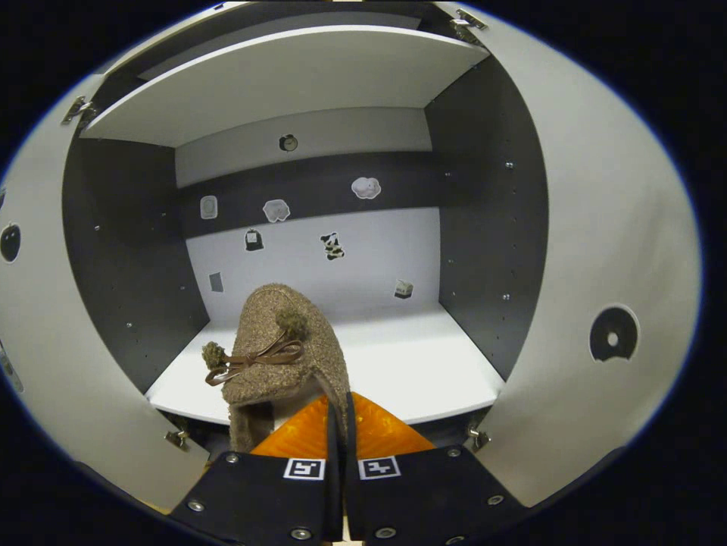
<question>Guess how far the shoe cabinet near <494, 228> is from the lens. (Unit: inches)</question>
<answer>Roughly 10.1 inches from the viewpoint.</answer>
<question>Compute the depth of point <279, 459> in camera coordinates. (Unit: inches)</question>
<answer>About 2.3 inches from the camera.</answer>
<question>Give me the range from the camera to point <335, 324>. (Unit: inches)</question>
<answer>Its depth is about 16.8 inches.</answer>
<question>Point <156, 378> or point <208, 208>, farther from camera?</question>
<answer>My answer is point <208, 208>.</answer>
<question>Quick check: how far is the shoe cabinet near <494, 228> from point <332, 195>, in inches?</question>
<answer>10.7 inches</answer>
<question>Farther one, point <332, 195> or point <517, 241>?</question>
<answer>point <332, 195></answer>
<question>Depth estimate for point <470, 371>, please. (Unit: inches)</question>
<answer>It's 10.8 inches away.</answer>
